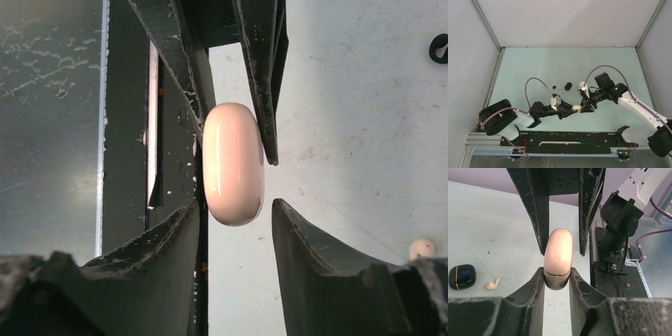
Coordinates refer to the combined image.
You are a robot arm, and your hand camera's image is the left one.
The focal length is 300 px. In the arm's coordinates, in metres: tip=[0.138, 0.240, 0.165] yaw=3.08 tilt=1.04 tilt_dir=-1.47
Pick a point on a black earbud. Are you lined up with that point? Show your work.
Black earbud: at (446, 47)
Going straight down, the gripper lands at: (234, 204)
Error right in the picture: about 0.152 m
Error up in the picture: about 0.136 m
Picture right, in the arm's axes = (cos(yaw), sin(yaw)) = (cos(3.08), sin(3.08)) = (-0.998, 0.062)
Picture up, in the arm's axes = (-sin(yaw), cos(yaw)) = (-0.062, -0.998)
Move = error right * picture right + error up * picture up = 0.152 * (-0.998, 0.062) + 0.136 * (-0.062, -0.998) = (-0.160, -0.126) m
New position = tip + move = (0.138, 0.240) + (-0.160, -0.126) = (-0.022, 0.114) m
Distance to move = sqrt((-0.160)^2 + (-0.126)^2) = 0.204 m
Lined up (within 0.02 m)? 0.204 >= 0.02, so no
